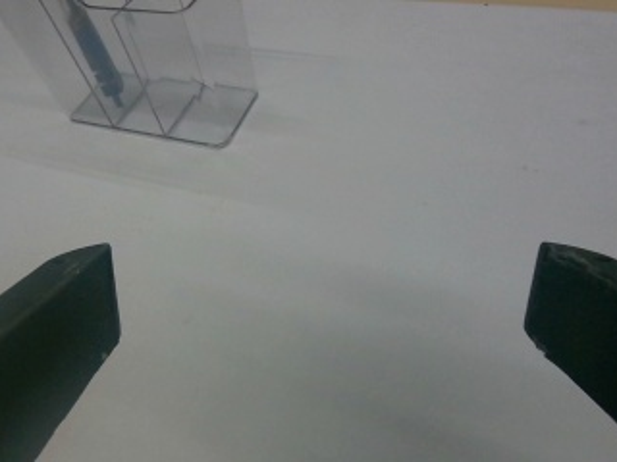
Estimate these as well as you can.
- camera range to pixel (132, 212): 23.1 centimeters
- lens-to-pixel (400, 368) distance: 17.4 centimeters
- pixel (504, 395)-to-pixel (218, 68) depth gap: 7.1 centimeters
